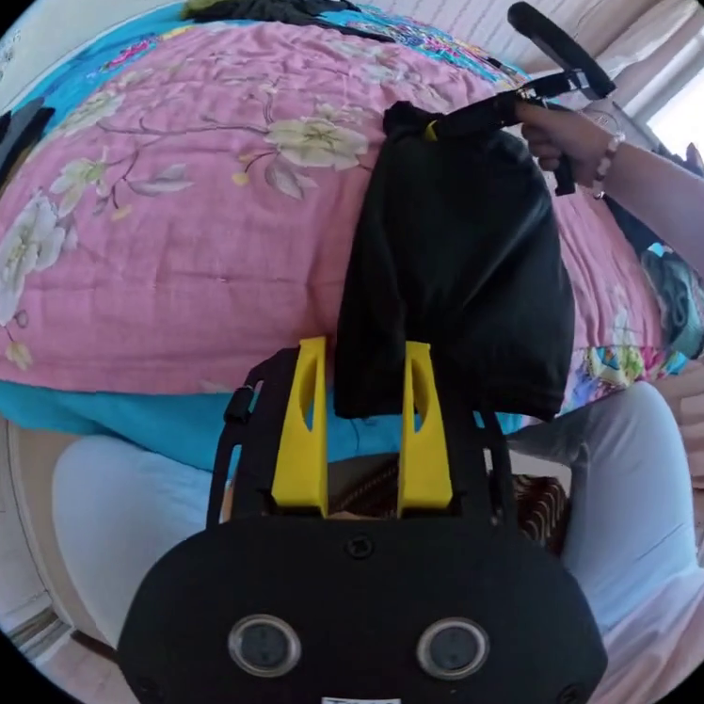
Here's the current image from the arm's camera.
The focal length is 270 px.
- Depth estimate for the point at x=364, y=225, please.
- roughly 18.5 centimetres
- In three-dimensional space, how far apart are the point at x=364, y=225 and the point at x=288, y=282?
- roughly 7.1 centimetres
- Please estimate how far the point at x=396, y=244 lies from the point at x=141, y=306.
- roughly 19.2 centimetres
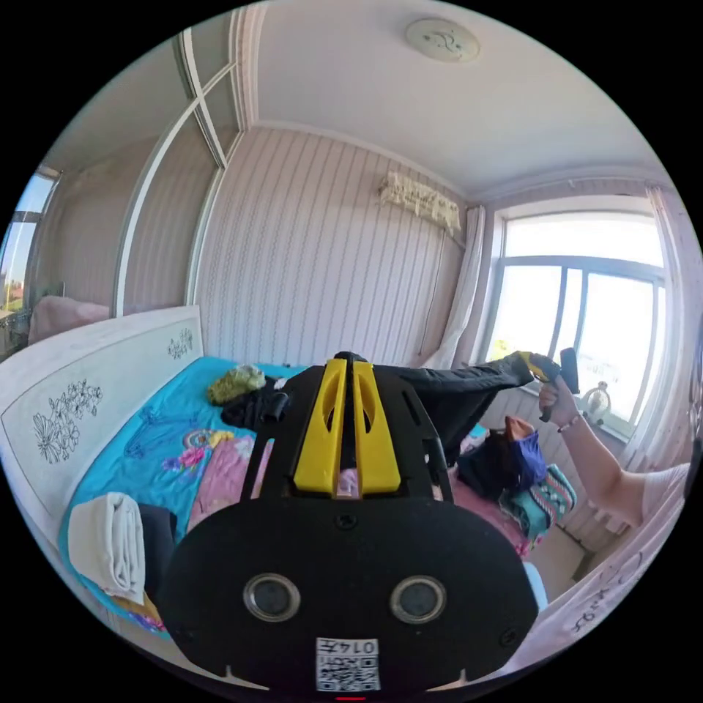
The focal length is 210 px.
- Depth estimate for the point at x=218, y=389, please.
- roughly 123.6 centimetres
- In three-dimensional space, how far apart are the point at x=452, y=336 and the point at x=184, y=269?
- roughly 319.1 centimetres
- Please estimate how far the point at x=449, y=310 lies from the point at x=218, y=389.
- roughly 289.0 centimetres
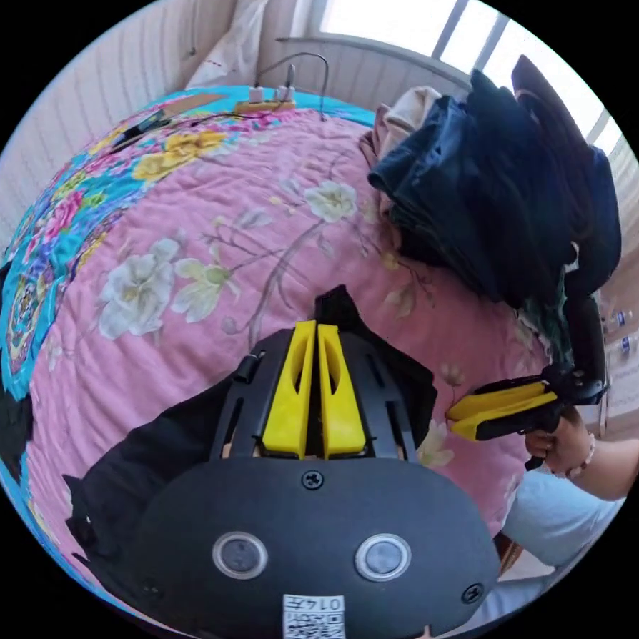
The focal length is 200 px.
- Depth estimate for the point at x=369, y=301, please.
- roughly 23.0 centimetres
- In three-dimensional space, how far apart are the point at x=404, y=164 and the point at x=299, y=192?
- roughly 15.8 centimetres
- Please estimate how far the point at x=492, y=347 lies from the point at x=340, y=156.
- roughly 45.0 centimetres
